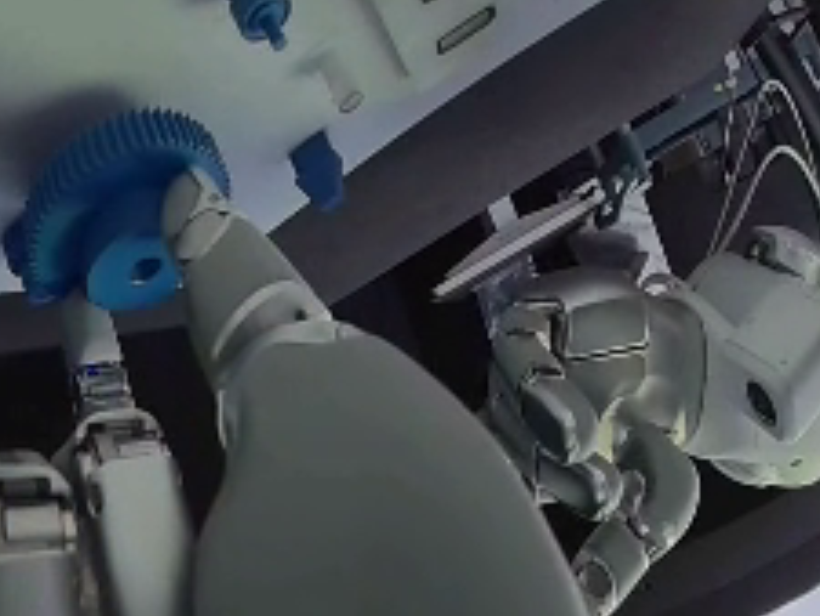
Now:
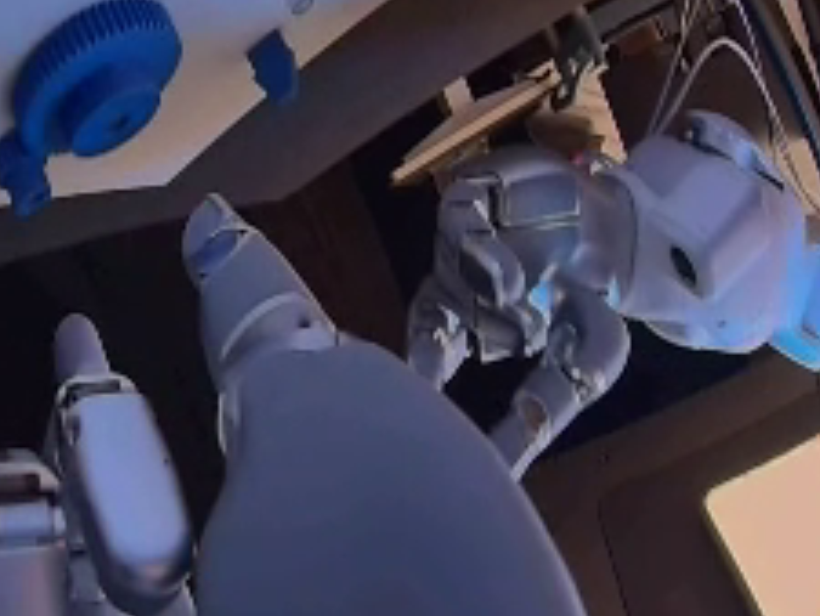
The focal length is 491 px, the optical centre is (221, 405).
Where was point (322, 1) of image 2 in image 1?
[372, 100]
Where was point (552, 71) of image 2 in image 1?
[596, 188]
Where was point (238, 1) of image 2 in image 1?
[280, 94]
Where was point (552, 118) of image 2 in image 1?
[597, 236]
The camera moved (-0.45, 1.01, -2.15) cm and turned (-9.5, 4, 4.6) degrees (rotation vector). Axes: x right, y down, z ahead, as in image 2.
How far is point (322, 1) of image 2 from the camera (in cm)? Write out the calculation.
Same point in image 1: (372, 100)
Lens distortion: too large to triangulate
Depth ≈ 19.5 cm
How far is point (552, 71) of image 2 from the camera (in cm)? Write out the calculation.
Same point in image 1: (596, 188)
Lens distortion: too large to triangulate
Depth ≈ 121.2 cm
